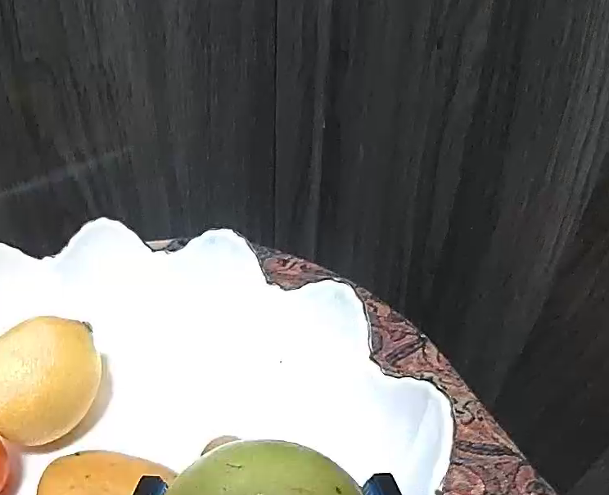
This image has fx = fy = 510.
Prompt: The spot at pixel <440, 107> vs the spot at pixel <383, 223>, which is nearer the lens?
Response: the spot at pixel <440, 107>

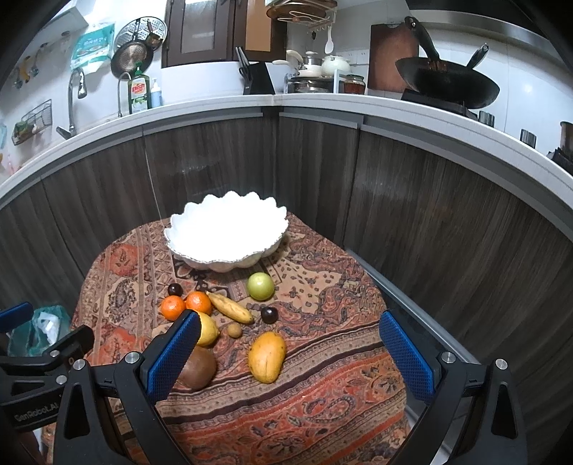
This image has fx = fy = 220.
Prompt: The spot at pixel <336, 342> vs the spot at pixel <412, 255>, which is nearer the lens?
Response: the spot at pixel <336, 342>

